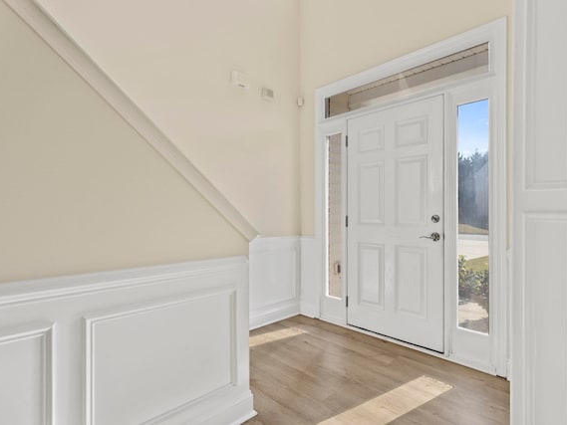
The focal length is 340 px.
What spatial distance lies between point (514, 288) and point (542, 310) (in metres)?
0.11

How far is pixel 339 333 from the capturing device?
302 centimetres

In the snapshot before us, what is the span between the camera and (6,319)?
1.05 metres

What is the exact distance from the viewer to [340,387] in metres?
2.10

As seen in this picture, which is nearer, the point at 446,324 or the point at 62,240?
the point at 62,240

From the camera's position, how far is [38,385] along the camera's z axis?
3.64ft

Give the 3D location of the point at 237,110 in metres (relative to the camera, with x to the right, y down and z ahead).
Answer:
(-0.42, -0.95, 3.17)

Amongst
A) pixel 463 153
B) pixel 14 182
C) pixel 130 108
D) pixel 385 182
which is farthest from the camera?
pixel 385 182

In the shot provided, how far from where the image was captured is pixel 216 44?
304 centimetres

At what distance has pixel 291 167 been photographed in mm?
3599

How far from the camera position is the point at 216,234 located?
1631 mm

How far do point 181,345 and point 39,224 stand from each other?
74 cm

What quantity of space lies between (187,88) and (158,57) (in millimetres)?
301

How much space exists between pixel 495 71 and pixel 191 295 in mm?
2351

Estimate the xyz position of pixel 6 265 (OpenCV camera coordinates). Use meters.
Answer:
(-0.83, 0.16, 1.05)

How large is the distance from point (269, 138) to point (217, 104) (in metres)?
0.62

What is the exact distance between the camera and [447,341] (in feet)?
8.13

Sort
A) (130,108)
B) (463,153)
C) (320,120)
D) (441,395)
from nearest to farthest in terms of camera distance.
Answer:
1. (130,108)
2. (441,395)
3. (463,153)
4. (320,120)

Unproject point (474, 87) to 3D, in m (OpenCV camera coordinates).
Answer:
(1.35, -0.89, 2.34)

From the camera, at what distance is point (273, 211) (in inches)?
135

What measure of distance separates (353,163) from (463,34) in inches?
50.8

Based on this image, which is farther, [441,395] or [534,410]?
[441,395]

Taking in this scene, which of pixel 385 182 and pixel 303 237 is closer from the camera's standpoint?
pixel 385 182
